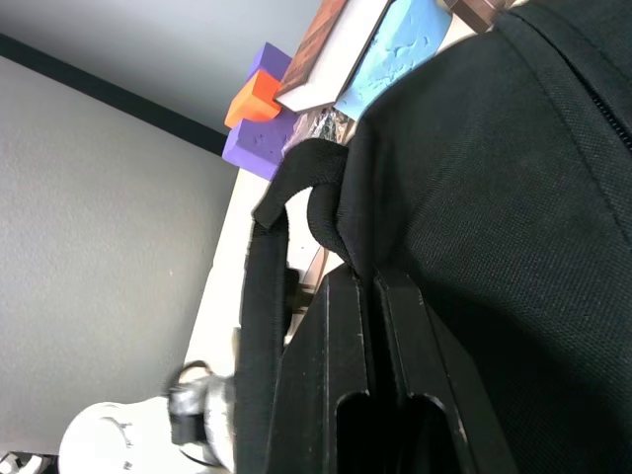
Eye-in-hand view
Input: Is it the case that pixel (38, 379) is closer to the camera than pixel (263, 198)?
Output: no
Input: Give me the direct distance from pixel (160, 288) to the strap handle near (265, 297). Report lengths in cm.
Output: Pixel (160, 288) and the strap handle near (265, 297) sit about 66.8 cm from each other.
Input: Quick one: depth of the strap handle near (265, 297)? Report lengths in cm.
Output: The distance from the camera to the strap handle near (265, 297) is 11.6 cm.
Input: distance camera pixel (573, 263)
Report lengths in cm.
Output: Pixel (573, 263) appears at a camera distance of 8.3 cm.
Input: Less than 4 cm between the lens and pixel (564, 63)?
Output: no
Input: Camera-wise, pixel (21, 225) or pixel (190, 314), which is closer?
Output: Pixel (21, 225) and pixel (190, 314) differ in depth, and the closer of them is pixel (21, 225).
